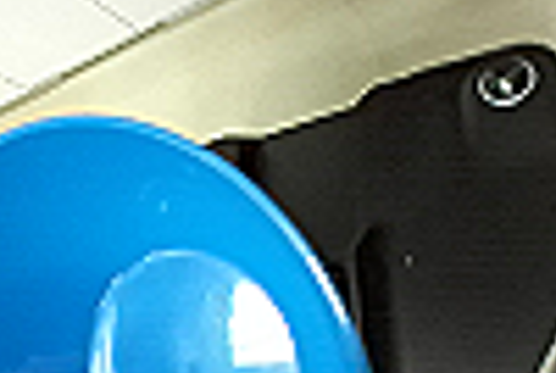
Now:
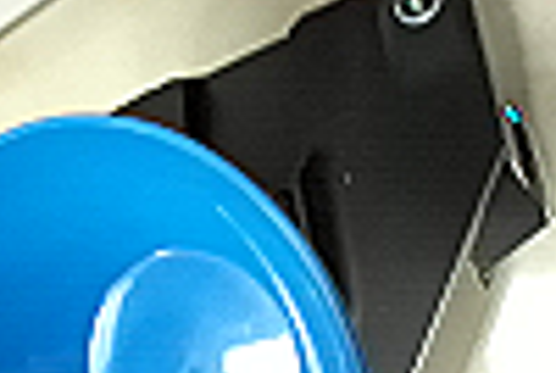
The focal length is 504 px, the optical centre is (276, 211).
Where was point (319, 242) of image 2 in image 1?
[370, 326]
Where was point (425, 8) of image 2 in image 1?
[514, 91]
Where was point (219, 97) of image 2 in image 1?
[274, 160]
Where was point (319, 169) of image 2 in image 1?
[378, 247]
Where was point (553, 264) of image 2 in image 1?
out of view
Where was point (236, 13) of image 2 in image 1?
[298, 80]
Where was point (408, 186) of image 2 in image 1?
[481, 279]
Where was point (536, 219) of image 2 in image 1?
out of view
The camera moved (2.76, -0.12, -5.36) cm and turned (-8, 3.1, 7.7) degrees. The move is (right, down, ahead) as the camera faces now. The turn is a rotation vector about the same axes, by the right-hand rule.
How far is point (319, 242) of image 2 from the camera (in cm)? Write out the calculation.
Match in image 1: (370, 326)
Lens distortion: small
Corrected for the turn = (370, 326) rotated by (8, -3.1, -7.7) degrees = (350, 242)
Parallax in x = 350 - 319 = 31 px
Pixels from centre = 350 - 276 = 74 px
Depth = (focal length * move right - pixels from centre * move ahead) / parallax = (504 * 2.76 - 74 * (-5.36)) / 31 = (1391.04 - (-396.64)) / 31 = 1787.68 / 31 = 57.7 cm
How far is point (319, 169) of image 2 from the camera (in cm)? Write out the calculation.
Match in image 1: (378, 247)
Lens distortion: small
Corrected for the turn = (378, 247) rotated by (8, -3.1, -7.7) degrees = (349, 165)
Parallax in x = 349 - 319 = 30 px
Pixels from centre = 349 - 276 = 73 px
Depth = (focal length * move right - pixels from centre * move ahead) / parallax = (504 * 2.76 - 73 * (-5.36)) / 30 = (1391.04 - (-391.28)) / 30 = 1782.32 / 30 = 59.4 cm
